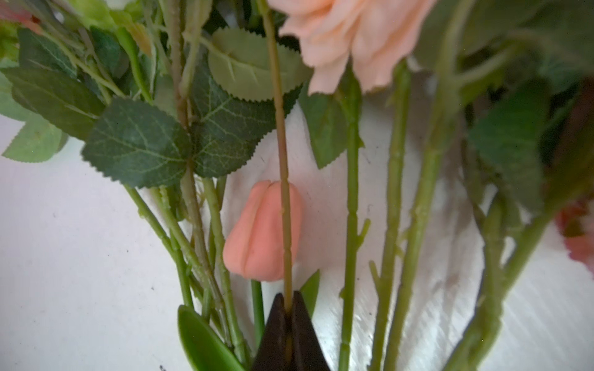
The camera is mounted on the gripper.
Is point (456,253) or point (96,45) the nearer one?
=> point (456,253)
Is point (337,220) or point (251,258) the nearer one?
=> point (251,258)
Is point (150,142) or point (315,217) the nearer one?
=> point (150,142)
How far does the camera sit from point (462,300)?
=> 3.7 inches
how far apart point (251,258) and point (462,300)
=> 3.8 inches
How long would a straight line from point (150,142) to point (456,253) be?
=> 5.4 inches
